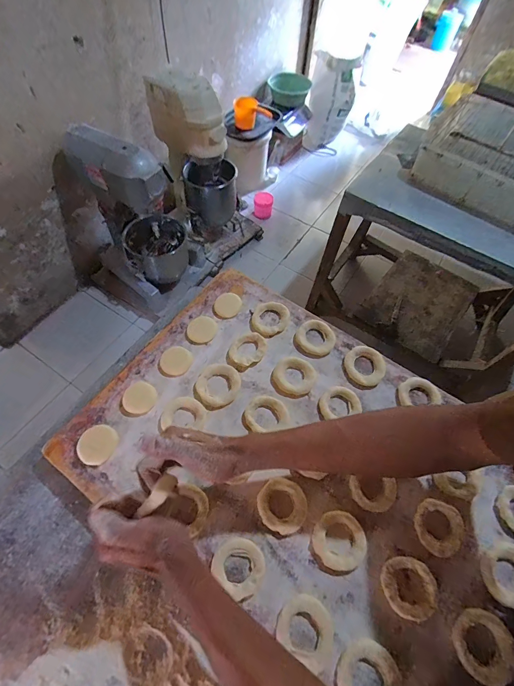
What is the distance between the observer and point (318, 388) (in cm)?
50.2

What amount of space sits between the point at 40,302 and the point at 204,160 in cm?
105.2

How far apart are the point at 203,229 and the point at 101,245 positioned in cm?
52.6

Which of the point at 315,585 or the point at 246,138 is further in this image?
the point at 246,138

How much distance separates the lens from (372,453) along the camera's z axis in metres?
0.36

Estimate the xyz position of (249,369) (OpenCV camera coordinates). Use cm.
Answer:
(-1.2, 4.1, 51.1)

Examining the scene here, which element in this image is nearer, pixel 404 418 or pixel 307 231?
pixel 404 418

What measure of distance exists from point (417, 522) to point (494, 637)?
0.13 m

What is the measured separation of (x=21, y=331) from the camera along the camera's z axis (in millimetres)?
1541

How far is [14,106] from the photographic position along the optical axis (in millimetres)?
1202

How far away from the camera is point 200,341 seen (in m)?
0.54

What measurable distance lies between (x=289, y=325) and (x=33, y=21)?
4.821ft

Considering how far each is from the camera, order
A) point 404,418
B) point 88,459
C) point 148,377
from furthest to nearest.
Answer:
point 148,377, point 88,459, point 404,418

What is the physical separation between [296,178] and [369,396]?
234.4 centimetres

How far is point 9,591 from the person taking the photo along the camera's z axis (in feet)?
1.30

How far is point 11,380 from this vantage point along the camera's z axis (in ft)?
5.11

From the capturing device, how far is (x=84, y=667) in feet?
1.19

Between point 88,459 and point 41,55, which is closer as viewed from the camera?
point 88,459

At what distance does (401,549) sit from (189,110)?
170.8 centimetres

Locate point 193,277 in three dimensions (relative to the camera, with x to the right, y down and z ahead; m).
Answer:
(-0.333, -0.343, 1.689)

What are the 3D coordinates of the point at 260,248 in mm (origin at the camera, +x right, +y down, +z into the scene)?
(19, -561, 1908)

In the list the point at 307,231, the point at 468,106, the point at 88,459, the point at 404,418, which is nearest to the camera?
the point at 404,418

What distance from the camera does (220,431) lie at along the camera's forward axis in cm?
47.1
